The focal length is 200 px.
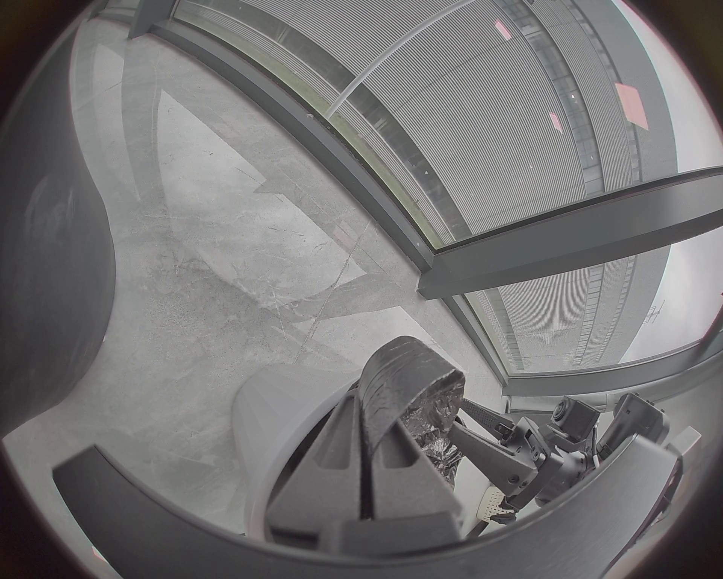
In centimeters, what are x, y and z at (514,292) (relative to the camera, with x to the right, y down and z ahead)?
(60.4, 0.4, 65.9)

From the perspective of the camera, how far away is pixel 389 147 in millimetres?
443

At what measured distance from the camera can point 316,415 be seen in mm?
100

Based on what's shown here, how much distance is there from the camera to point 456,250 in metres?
0.61

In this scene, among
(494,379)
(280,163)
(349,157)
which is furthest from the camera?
(494,379)

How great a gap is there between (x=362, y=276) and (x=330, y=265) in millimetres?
92

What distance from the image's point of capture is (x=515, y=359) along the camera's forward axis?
1.08 metres

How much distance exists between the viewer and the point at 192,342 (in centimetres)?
22.6

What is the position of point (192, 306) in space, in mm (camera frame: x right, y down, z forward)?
(-253, 23, 236)

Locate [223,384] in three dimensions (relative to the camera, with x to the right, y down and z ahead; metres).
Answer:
(-0.212, 0.143, 0.244)

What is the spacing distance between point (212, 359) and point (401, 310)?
1.537ft

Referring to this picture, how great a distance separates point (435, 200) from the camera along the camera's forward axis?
1.715 ft

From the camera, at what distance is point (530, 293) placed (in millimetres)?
625

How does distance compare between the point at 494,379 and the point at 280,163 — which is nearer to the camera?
the point at 280,163

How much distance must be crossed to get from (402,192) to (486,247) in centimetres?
29.9

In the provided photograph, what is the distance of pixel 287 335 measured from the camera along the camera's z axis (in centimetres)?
33.2

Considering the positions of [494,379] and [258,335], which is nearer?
[258,335]

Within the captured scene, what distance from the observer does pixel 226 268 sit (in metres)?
0.28

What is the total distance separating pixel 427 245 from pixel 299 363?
55.1cm

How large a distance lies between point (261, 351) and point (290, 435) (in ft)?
0.80

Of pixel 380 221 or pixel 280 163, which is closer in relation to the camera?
pixel 280 163

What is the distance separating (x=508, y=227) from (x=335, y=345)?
582mm

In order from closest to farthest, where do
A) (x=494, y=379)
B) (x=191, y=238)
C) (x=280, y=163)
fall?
(x=191, y=238) → (x=280, y=163) → (x=494, y=379)
